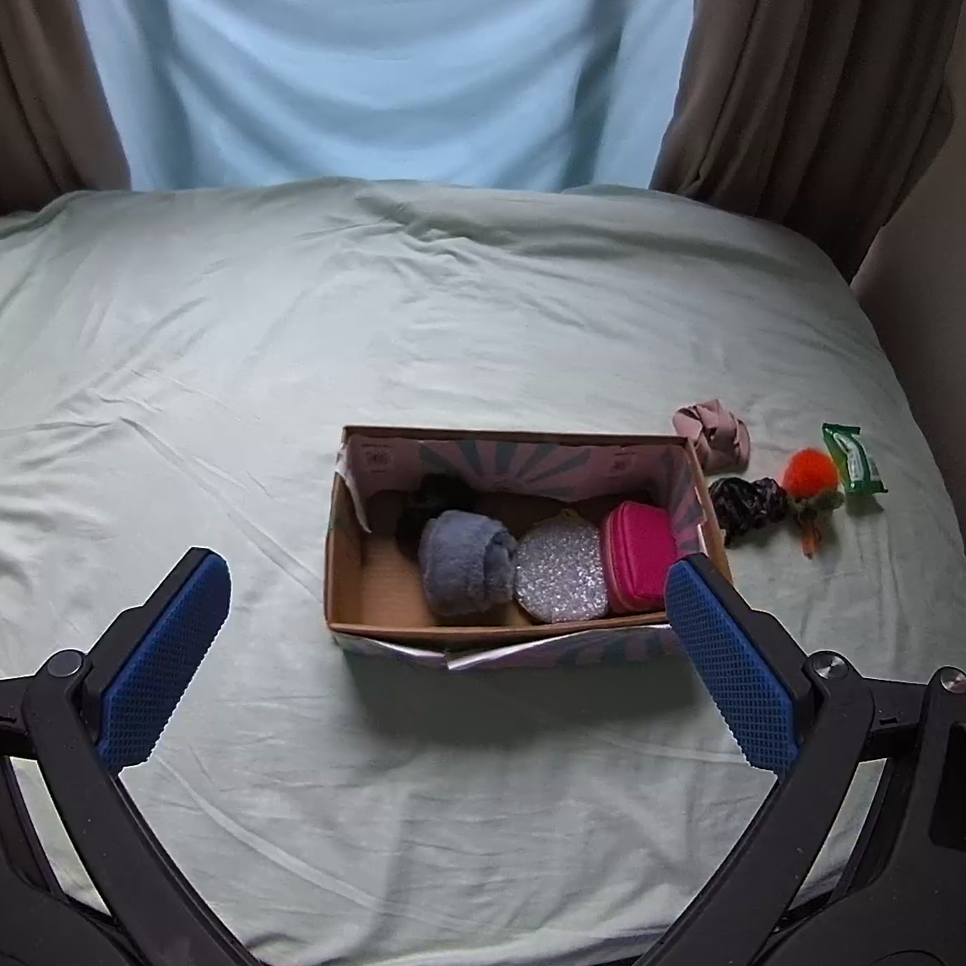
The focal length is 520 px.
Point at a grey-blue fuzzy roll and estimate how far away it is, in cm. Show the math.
Location: (463, 562)
Endpoints: (418, 563), (513, 570)
Apparent size = sqrt((513 - 418)^2 + (570 - 563)^2) = 95 px
Actual size: about 7.5 cm
Distance from the camera = focal length * actual size / apparent size = 520 * 7.5 / 95 = 41.1 cm
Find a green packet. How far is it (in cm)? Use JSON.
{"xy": [855, 461], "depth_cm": 48.8}
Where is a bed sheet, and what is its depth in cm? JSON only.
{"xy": [197, 398], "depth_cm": 54.8}
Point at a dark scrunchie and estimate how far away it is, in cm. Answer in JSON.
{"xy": [750, 503], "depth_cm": 46.3}
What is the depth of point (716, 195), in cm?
80.2
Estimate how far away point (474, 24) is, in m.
0.77
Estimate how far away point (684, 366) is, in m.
0.61
